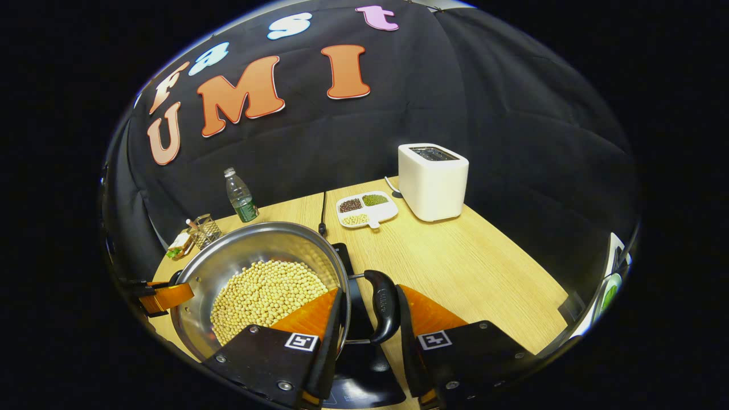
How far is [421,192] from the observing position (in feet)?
1.19

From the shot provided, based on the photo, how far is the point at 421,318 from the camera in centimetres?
8.5

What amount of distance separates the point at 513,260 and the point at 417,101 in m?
0.69

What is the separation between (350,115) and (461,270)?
2.094ft

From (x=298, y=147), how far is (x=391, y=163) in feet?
1.25

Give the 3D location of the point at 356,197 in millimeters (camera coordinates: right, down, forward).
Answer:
(-26, -41, 539)

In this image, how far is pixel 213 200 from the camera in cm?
59.5

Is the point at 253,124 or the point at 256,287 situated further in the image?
the point at 253,124

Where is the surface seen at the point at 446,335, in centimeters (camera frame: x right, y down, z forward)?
(3.9, 6.8, 6.1)

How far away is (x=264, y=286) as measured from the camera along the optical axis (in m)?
0.23

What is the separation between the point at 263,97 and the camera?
0.45 metres

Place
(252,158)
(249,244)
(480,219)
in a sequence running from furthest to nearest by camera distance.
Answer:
(252,158) > (480,219) > (249,244)

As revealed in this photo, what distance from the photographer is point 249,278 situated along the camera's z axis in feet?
0.80

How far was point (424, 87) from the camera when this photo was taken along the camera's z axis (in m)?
0.55

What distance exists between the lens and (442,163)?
311mm

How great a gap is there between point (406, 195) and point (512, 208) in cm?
54.1

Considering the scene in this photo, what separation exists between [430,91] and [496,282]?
0.77 m

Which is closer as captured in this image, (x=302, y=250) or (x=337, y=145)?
(x=302, y=250)

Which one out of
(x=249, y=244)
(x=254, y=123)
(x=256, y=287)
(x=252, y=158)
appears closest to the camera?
(x=256, y=287)

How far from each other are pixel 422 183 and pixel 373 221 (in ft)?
0.50

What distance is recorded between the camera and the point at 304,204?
1.947 ft

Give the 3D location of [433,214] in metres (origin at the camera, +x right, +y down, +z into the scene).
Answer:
(0.149, 0.012, 0.382)
